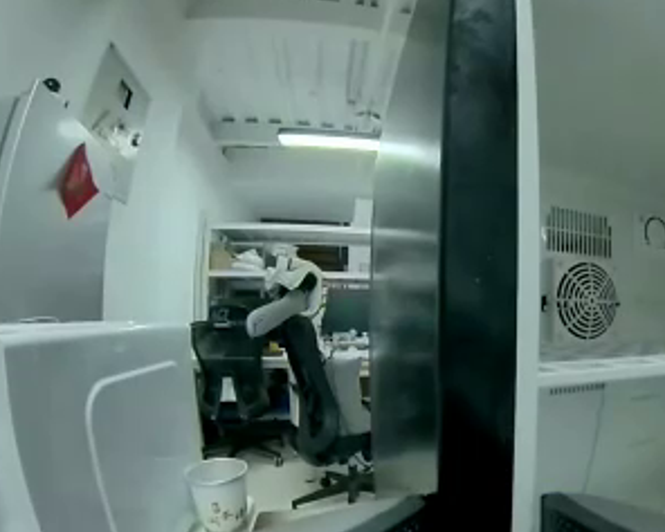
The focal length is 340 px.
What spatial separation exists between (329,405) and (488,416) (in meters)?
1.57

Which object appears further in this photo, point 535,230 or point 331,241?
point 331,241

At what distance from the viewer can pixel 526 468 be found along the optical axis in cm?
7.2

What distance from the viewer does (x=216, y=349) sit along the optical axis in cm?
252.5

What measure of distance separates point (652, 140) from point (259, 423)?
9.780ft

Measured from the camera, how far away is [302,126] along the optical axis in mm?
3652

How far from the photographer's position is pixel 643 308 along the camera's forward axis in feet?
0.88

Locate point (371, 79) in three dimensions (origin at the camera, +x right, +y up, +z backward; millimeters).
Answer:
(227, 1532, -2746)

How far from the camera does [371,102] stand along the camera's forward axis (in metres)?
3.07

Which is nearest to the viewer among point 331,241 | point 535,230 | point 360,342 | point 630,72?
point 535,230

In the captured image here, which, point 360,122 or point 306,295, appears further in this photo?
point 360,122

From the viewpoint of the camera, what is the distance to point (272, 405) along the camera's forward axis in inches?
110.79

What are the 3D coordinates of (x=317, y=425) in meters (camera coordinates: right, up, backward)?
(-0.106, -0.741, -1.566)

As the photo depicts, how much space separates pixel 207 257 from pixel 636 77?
11.534ft

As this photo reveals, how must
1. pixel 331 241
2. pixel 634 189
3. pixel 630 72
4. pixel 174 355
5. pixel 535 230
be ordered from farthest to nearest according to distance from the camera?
pixel 331 241 → pixel 174 355 → pixel 634 189 → pixel 630 72 → pixel 535 230

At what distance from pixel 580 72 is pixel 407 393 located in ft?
0.72

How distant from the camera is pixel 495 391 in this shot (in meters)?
0.08

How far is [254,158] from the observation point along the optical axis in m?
4.05

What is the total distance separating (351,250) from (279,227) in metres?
0.74

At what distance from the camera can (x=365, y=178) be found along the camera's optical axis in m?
3.94

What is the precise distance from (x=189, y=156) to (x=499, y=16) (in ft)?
11.24

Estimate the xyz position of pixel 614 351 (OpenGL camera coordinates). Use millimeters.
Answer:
(281, -83, -256)

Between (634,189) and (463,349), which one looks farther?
(634,189)
